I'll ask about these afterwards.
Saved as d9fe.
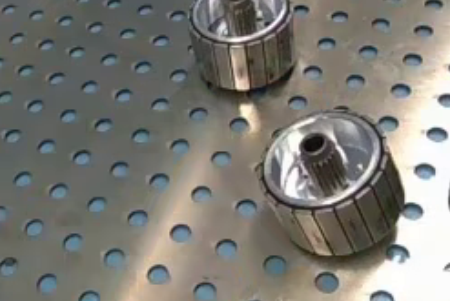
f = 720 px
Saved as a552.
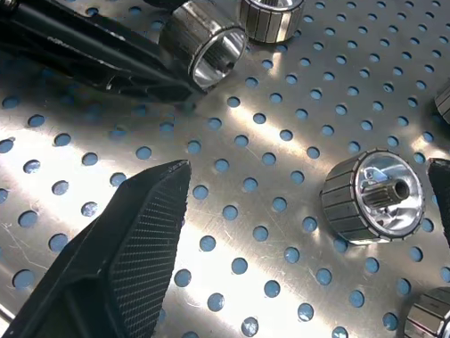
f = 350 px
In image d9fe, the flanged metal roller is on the right.
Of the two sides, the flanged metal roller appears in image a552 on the right.
